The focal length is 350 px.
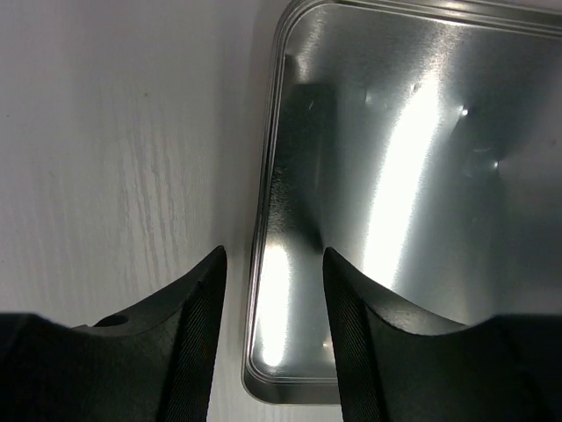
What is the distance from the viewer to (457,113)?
0.447ft

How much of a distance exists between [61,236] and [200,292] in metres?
0.085

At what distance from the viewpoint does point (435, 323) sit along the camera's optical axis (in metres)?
0.069

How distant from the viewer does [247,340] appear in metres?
0.175

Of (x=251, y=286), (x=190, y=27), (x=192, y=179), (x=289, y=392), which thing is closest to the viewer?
(x=190, y=27)

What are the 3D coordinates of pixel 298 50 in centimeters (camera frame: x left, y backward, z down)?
(-0.6, -12.3, -5.8)

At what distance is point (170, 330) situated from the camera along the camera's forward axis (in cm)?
7.2

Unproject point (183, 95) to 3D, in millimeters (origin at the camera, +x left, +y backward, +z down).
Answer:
(36, -126, -43)

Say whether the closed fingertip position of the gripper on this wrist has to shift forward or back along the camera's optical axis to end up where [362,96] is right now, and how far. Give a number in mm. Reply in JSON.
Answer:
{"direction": "back", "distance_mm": 18}

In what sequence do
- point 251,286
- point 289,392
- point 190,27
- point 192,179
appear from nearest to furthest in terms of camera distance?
point 190,27, point 192,179, point 251,286, point 289,392

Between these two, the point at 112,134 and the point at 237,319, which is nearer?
the point at 112,134

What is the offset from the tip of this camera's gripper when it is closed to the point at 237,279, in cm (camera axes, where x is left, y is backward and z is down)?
(1.7, -1.0, 1.2)

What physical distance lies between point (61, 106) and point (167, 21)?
5.0cm

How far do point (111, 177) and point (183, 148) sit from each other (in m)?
0.032

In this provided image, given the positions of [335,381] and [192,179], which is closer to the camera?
[192,179]

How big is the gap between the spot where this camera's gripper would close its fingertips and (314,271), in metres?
0.024

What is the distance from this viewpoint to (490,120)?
0.138m

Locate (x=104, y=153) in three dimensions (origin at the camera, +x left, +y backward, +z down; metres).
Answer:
(0.069, -0.133, -0.023)

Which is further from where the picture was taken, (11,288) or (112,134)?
(11,288)

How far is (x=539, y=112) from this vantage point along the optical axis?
0.138 metres

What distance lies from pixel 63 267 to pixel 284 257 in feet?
0.322

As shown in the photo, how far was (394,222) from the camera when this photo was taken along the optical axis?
15.4cm

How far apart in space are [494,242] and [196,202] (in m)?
0.139

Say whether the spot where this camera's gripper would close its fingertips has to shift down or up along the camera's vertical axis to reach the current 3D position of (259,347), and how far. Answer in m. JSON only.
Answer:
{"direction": "down", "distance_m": 0.052}

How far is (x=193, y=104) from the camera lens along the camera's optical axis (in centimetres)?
12.8

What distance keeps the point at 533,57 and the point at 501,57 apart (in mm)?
12

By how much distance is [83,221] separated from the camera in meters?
0.143
